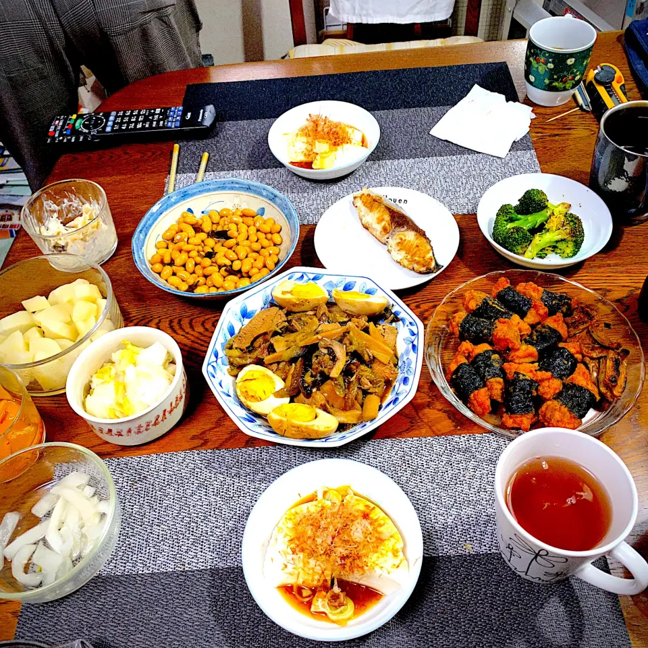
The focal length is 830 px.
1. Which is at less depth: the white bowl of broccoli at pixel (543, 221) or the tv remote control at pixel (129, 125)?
I'd say the white bowl of broccoli.
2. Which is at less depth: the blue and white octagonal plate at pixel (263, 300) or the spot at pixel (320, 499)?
I'd say the spot at pixel (320, 499).
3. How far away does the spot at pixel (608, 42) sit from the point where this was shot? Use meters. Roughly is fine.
The depth is 1.19 meters.
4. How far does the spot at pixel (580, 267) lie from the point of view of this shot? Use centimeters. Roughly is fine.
Approximately 92 centimeters.
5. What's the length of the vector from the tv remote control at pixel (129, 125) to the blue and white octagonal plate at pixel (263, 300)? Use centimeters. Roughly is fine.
Estimated: 40 centimeters.
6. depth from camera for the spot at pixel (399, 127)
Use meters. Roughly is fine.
Roughly 1.10 meters.
